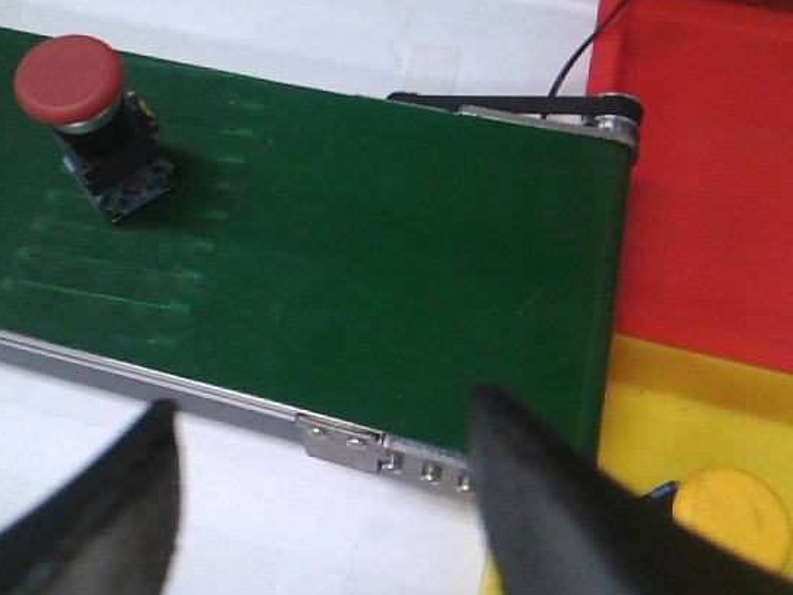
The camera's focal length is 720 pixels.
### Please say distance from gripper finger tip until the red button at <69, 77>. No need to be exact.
18 centimetres.

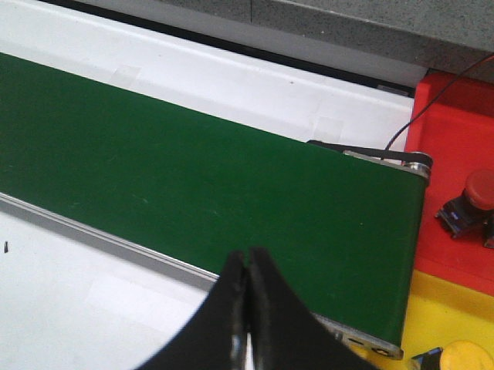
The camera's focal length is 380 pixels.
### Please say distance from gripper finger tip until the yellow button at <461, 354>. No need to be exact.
22 centimetres.

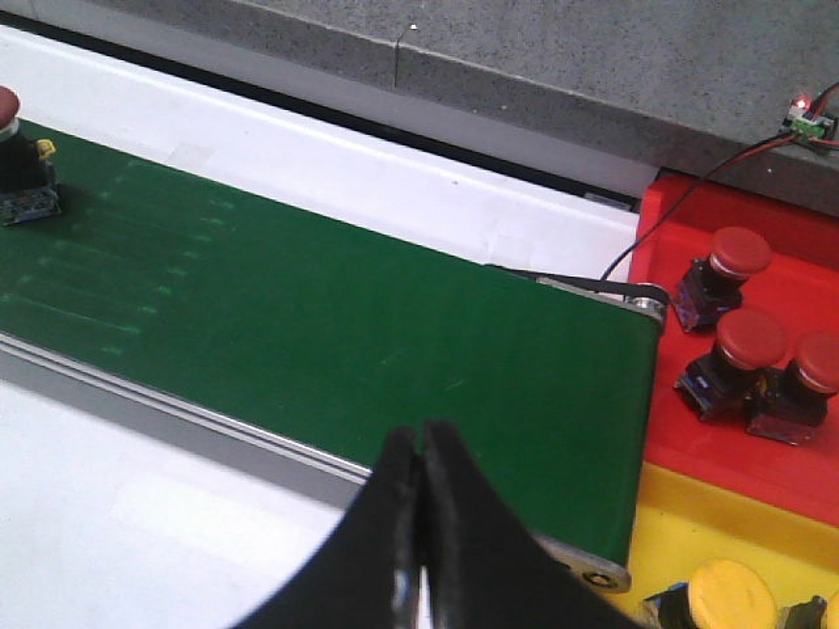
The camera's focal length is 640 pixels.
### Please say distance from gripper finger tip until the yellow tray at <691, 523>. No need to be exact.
32 centimetres.

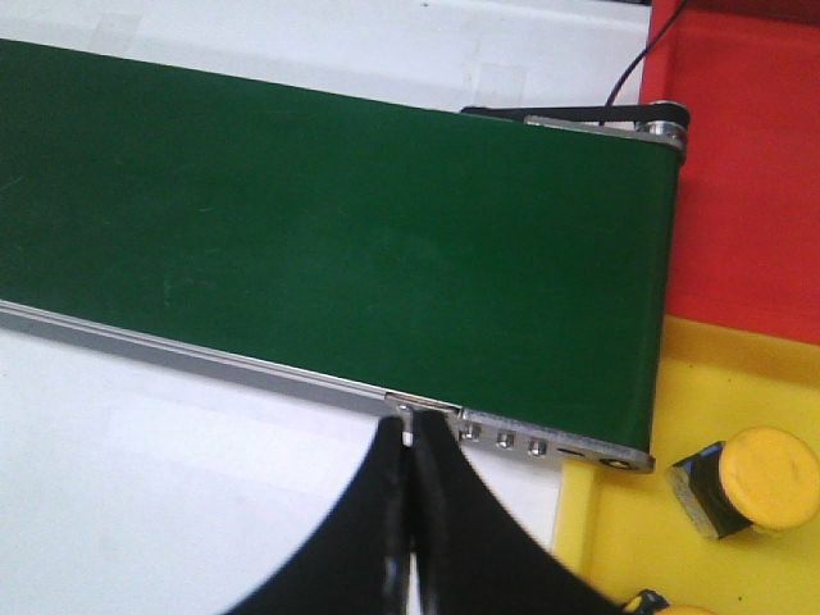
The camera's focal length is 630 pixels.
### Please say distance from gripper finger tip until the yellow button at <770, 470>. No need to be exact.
19 centimetres.

